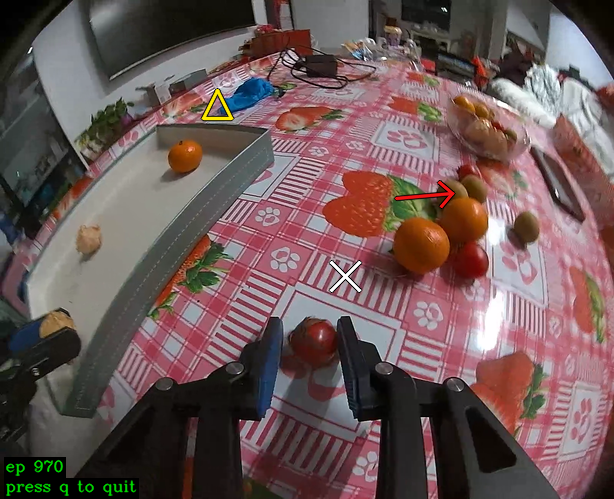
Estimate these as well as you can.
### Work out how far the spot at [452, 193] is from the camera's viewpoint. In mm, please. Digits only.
150

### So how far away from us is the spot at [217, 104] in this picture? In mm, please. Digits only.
327

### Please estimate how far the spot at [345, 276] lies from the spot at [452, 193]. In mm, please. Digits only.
105

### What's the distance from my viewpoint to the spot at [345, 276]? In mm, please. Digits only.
142

